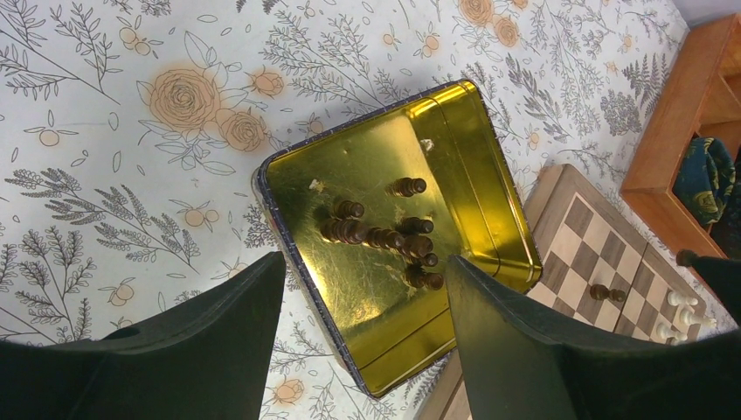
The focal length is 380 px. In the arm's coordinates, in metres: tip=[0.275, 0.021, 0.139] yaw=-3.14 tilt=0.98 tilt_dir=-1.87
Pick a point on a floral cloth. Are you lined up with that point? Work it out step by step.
Floral cloth: at (706, 177)
Where the gripper would land if lowered straight down: (295, 247)
Error right in the picture ≈ 0.389 m
Error up in the picture ≈ 0.064 m
Picture right, in the arm's axes = (cos(yaw), sin(yaw)) = (cos(-3.14), sin(-3.14)) = (-1.000, -0.002)
Picture up, in the arm's axes = (-sin(yaw), cos(yaw)) = (0.002, -1.000)
Move = error right × picture right + error up × picture up = 0.389 × (-1.000, -0.002) + 0.064 × (0.002, -1.000) = (-0.389, -0.065) m
Target = tip + move = (0.275, 0.021) + (-0.389, -0.065) = (-0.114, -0.044) m
Length of the move = √((-0.389)² + (-0.065)²) = 0.394 m
Lined up (within 0.02 m)? 0.394 ≥ 0.02, so no
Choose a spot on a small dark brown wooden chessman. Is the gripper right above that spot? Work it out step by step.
Small dark brown wooden chessman: at (407, 187)
Where the gripper would land if lowered straight down: (295, 247)
Error right in the picture ≈ 0.083 m
Error up in the picture ≈ 0.045 m
Picture right, in the arm's axes = (cos(yaw), sin(yaw)) = (cos(-3.14), sin(-3.14)) = (-1.000, -0.002)
Picture up, in the arm's axes = (-sin(yaw), cos(yaw)) = (0.002, -1.000)
Move = error right × picture right + error up × picture up = 0.083 × (-1.000, -0.002) + 0.045 × (0.002, -1.000) = (-0.083, -0.045) m
Target = tip + move = (0.275, 0.021) + (-0.083, -0.045) = (0.192, -0.024) m
Length of the move = √((-0.083)² + (-0.045)²) = 0.094 m
Lined up (within 0.02 m)? 0.094 ≥ 0.02, so no
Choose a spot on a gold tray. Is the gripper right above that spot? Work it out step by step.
Gold tray: at (425, 139)
Where the gripper would land if lowered straight down: (295, 247)
Error right in the picture ≈ 0.106 m
Error up in the picture ≈ 0.087 m
Picture right, in the arm's axes = (cos(yaw), sin(yaw)) = (cos(-3.14), sin(-3.14)) = (-1.000, -0.002)
Picture up, in the arm's axes = (-sin(yaw), cos(yaw)) = (0.002, -1.000)
Move = error right × picture right + error up × picture up = 0.106 × (-1.000, -0.002) + 0.087 × (0.002, -1.000) = (-0.106, -0.087) m
Target = tip + move = (0.275, 0.021) + (-0.106, -0.087) = (0.169, -0.066) m
Length of the move = √((-0.106)² + (-0.087)²) = 0.137 m
Lined up (within 0.02 m)? 0.137 ≥ 0.02, so no
